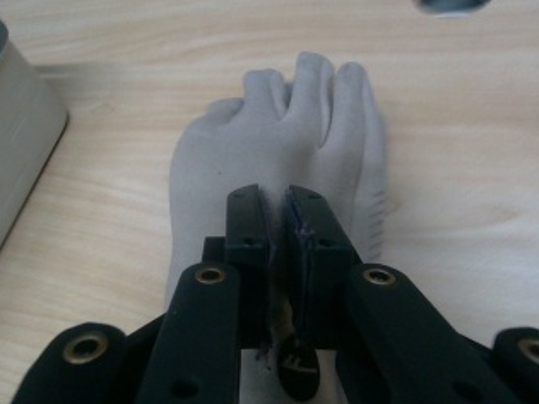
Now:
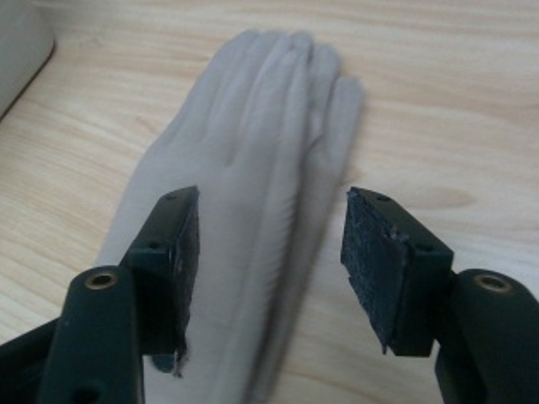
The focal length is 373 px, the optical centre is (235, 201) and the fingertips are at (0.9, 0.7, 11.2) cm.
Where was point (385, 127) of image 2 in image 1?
[414, 151]
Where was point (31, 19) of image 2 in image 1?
[45, 96]
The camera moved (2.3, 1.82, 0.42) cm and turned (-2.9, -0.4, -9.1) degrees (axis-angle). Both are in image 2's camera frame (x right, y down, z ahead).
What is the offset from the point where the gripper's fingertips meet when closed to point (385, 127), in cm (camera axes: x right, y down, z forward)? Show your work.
In image 1: (414, 151)
Lens distortion: small
With the camera's turn undone = (414, 151) rotated by (2.9, 0.4, 9.1) degrees = (426, 161)
Disparity in x = 426 - 385 = 41 px
Pixels from centre = 426 - 235 = 191 px
Depth = (focal length * move right - pixels from centre * move ahead) / disparity = (373 * 2.3 - 191 * 0.42) / 41 = (857.9 - 80.22) / 41 = 777.68 / 41 = 19.0 cm
Right of the camera = (x - centre x) * depth / focal length = (385 - 235) * 19.0 / 373 = 7.6 cm
Down from the camera = (y - centre y) * depth / focal length = (127 - 201) * 19.0 / 373 = -3.8 cm
From the fingertips = (right, down, depth) - fingertips = (7.6, -3.8, 19.0) - (0.9, 0.7, 11.2) = (6.7, -4.5, 7.8) cm
Between the fingers? no
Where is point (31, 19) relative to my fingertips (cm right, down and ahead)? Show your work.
In image 1: (45, 96)
Lens distortion: small
With the camera's turn undone = (45, 96) rotated by (2.9, 0.4, 9.1) degrees = (66, 47)
Disparity in x = 66 - 31 = 35 px
Pixels from centre = 66 - 235 = -169 px
Depth = (focal length * move right - pixels from centre * move ahead) / disparity = (373 * 2.3 - (-169) * 0.42) / 35 = (857.9 - (-70.98)) / 35 = 928.88 / 35 = 26.5 cm
Right of the camera ≈ -14.6 cm
Down from the camera ≈ -13.1 cm
From the fingertips = (right, down, depth) - fingertips = (-14.6, -13.1, 26.5) - (0.9, 0.7, 11.2) = (-15.5, -13.8, 15.3) cm
Between the fingers? no
